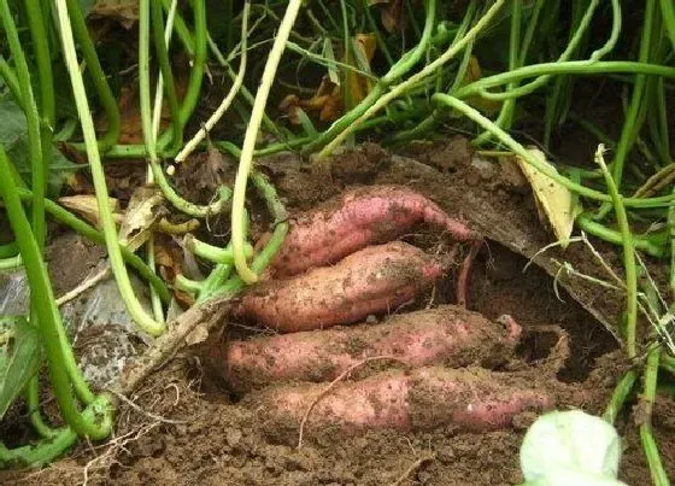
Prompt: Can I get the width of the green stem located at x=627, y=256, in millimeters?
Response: Something like 6 mm.

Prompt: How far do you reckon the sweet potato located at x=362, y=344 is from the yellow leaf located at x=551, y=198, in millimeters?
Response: Estimated: 157 mm.

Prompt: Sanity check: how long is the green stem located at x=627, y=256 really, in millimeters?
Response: 124 mm.

